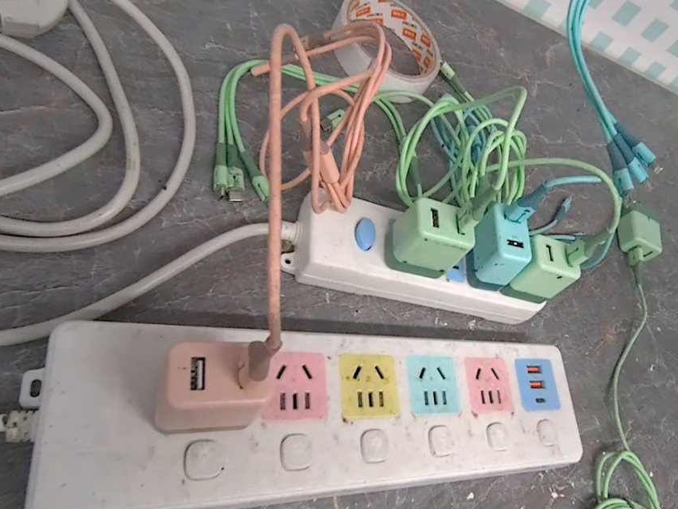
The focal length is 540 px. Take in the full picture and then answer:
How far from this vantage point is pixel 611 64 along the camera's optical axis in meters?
0.653

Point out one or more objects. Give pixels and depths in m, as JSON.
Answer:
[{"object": "long white power strip", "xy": [99, 441], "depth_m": 0.244}, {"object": "smaller strip", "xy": [351, 259], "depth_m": 0.330}, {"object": "salmon plug", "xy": [208, 388], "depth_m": 0.223}]

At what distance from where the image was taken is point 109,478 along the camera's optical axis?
0.239 metres

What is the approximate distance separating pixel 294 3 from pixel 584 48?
393 millimetres

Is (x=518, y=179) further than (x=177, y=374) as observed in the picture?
Yes

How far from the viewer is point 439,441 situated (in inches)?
11.64

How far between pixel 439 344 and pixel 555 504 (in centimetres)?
13.8

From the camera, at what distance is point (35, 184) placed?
0.977ft

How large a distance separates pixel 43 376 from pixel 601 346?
38.3 cm

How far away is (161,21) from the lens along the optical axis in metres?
0.390

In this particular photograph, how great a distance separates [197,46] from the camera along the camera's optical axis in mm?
394

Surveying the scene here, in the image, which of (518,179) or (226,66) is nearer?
(518,179)

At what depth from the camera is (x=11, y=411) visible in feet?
0.876

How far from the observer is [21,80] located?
0.336 m

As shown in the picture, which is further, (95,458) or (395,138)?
(395,138)

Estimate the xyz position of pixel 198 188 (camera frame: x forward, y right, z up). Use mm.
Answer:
(347, -78, 36)

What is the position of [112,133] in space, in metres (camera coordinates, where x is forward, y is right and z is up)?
(0.342, -0.121, 0.063)

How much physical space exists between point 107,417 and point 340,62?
0.298 meters
